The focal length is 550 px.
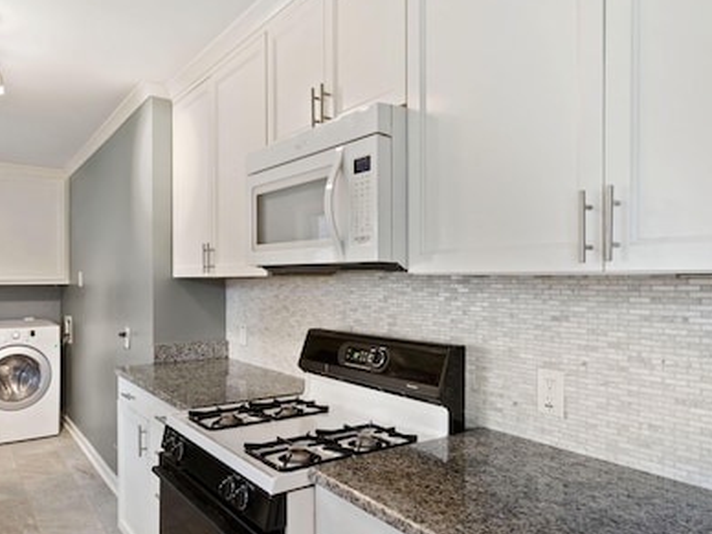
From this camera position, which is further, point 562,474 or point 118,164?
point 118,164

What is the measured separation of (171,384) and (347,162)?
1.32 meters

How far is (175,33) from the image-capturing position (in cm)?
232

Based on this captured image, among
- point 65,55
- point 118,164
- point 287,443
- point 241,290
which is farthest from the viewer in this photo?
point 118,164

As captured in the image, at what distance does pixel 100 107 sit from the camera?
325 centimetres

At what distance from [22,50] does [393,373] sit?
2181mm

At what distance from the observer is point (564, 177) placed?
111 cm

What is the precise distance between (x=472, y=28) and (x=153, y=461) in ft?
6.61

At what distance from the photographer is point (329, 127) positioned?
158 cm

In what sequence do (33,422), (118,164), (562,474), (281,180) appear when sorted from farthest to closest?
(33,422) > (118,164) > (281,180) > (562,474)

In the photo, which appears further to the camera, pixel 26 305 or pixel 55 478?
pixel 26 305

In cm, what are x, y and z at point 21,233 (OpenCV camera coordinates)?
(-297, -29, 470)

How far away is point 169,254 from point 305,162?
1.46 meters

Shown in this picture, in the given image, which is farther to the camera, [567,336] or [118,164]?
[118,164]

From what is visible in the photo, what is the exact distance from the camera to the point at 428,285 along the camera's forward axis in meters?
1.81

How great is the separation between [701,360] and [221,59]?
6.90ft

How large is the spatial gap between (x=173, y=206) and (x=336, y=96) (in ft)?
4.85

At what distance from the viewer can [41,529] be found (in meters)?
2.87

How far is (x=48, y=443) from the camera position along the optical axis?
437 centimetres

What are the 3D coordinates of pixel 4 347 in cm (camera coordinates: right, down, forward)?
(-287, 66, 429)

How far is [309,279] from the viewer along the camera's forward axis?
2405 millimetres

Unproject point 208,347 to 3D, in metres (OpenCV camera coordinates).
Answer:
(-0.81, 0.44, 2.96)

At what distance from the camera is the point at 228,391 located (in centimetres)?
217
